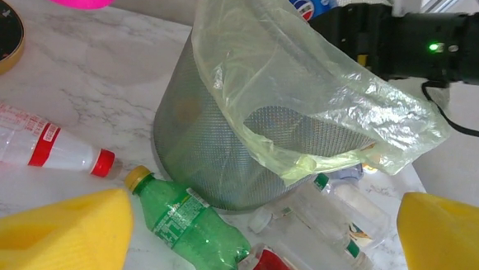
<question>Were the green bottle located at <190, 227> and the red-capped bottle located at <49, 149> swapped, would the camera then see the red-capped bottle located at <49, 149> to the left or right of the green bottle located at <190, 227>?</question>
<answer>Right.</answer>
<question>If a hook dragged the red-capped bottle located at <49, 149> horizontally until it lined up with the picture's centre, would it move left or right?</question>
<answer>Right.</answer>
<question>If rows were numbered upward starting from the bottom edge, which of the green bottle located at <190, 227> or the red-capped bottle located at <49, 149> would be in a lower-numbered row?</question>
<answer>The green bottle.</answer>
